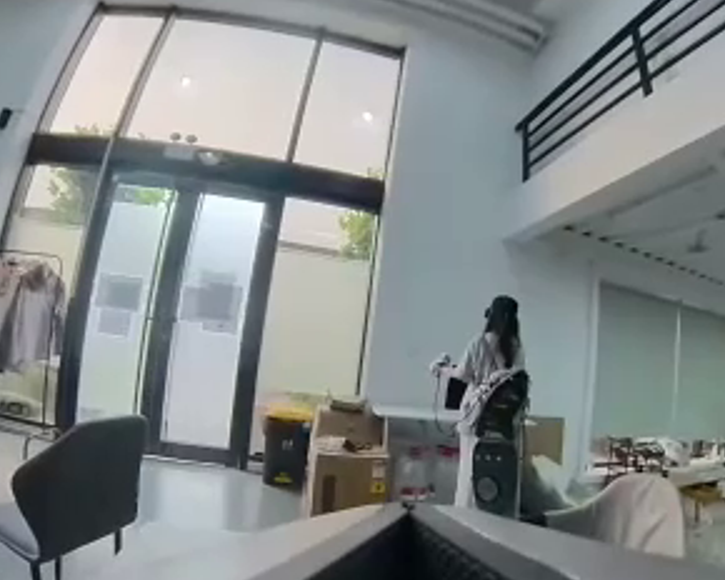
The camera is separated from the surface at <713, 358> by 402 cm.
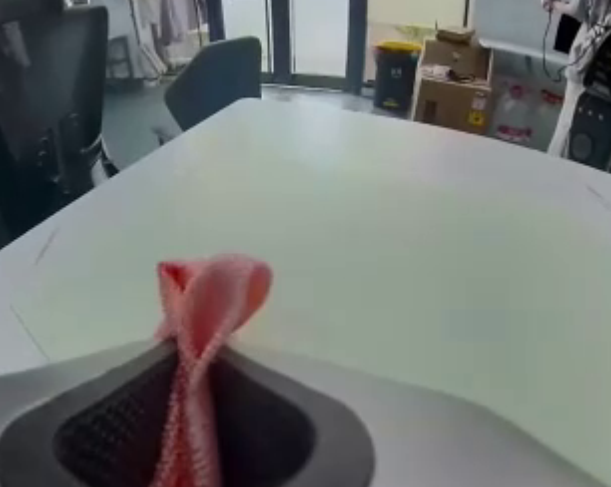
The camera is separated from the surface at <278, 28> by 270 cm.
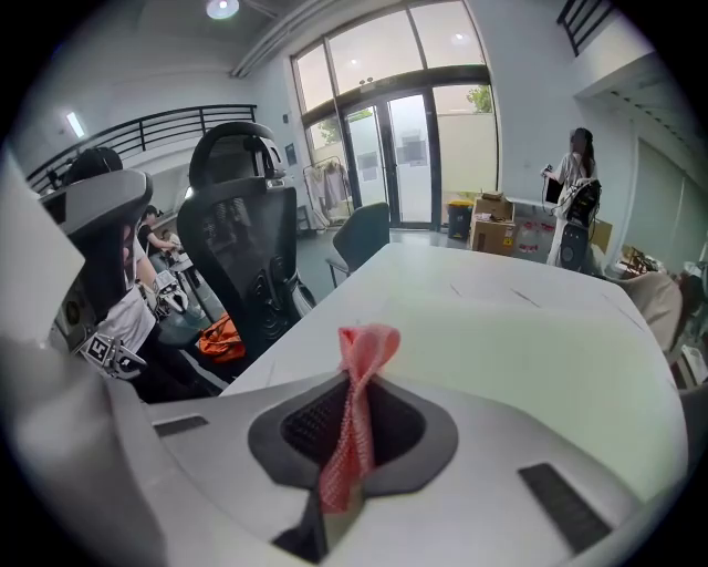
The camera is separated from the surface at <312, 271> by 228 cm.
